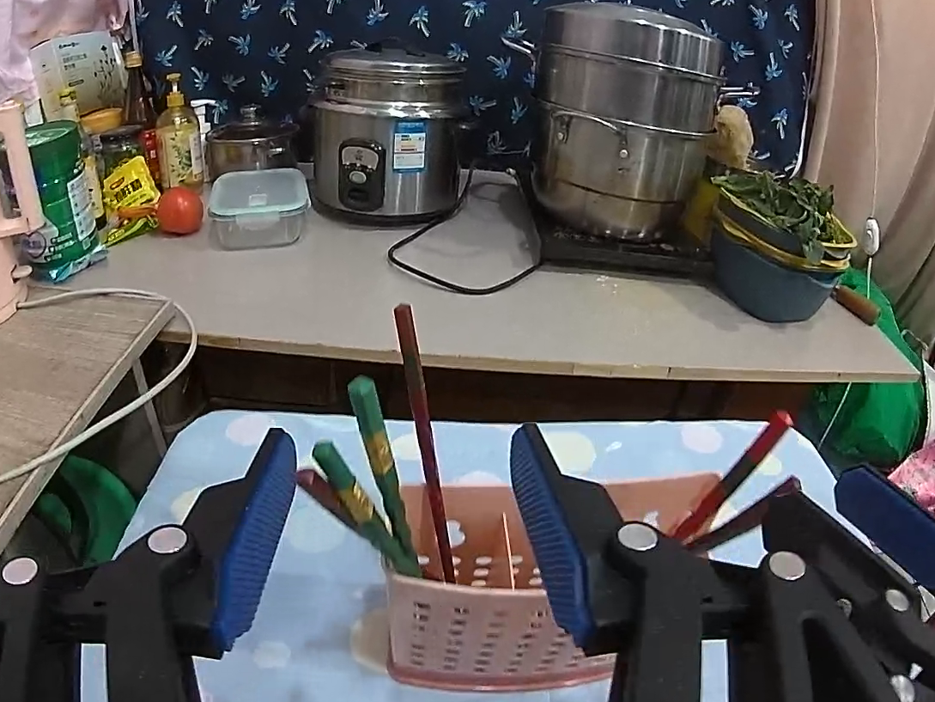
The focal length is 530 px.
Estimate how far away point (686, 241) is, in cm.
72.2
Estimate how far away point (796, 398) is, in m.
0.680
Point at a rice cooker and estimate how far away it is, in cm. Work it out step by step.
Location: (387, 145)
Edge pixels: (312, 137), (458, 137)
Size in the image = 458 − 312 = 146 px
Actual size ≈ 22.3 cm
Distance from the camera = focal length × actual size / size in the image = 530 × 22.3 / 146 = 81.0 cm
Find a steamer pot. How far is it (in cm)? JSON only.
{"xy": [626, 119], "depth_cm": 61.3}
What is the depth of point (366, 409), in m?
0.169
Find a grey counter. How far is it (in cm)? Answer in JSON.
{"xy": [486, 316], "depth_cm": 60.9}
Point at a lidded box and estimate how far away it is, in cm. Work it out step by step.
Location: (258, 205)
Edge pixels: (207, 211), (310, 206)
Size in the image = √((310 − 207)² + (211 − 206)²) = 103 px
Actual size ≈ 14.7 cm
Distance from the camera = focal length × actual size / size in the image = 530 × 14.7 / 103 = 75.6 cm
